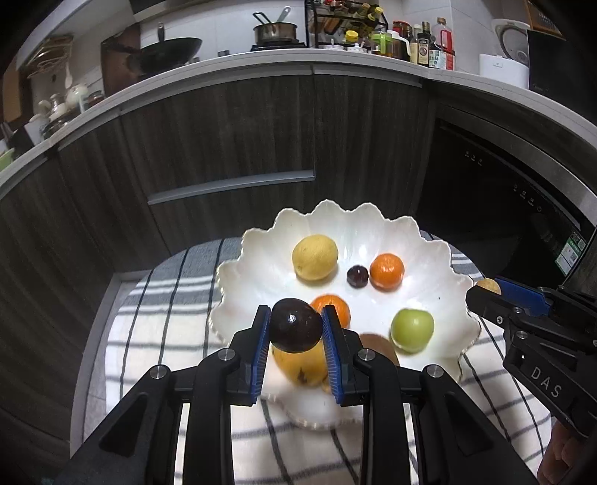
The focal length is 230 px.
Operator: Quick check: how far is the long white kitchen counter at x=261, y=68 from the big white bowl at x=261, y=238 in inches?
Robot: 20.0
Operator: The dark purple round fruit at x=296, y=325: less than 10 inches from camera? Reply YES or NO.
Robot: YES
Operator: Less than 10 inches from the camera: is that where pixel x=126, y=170 is? Reply YES or NO.
Robot: NO
